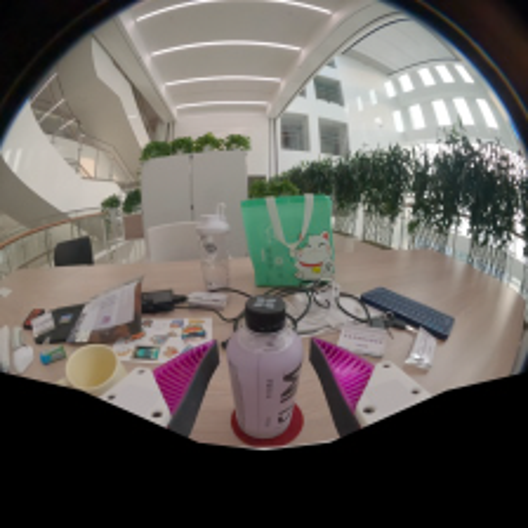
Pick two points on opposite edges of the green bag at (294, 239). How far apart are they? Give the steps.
Physical span ≈ 23.1 cm
Edge pixels: (249, 244), (331, 236)
Span in pixels = √((331 − 249)² + (244 − 236)²) = 82 px
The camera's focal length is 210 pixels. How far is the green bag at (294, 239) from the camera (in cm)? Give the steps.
Distance from the camera = focal length × physical span / span in pixels = 210 × 23.1 / 82 = 59.2 cm
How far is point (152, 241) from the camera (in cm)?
89.8
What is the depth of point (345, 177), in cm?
323.6
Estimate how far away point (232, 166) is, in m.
2.579
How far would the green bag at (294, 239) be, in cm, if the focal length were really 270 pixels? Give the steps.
Distance from the camera = focal length × physical span / span in pixels = 270 × 23.1 / 82 = 76.1 cm
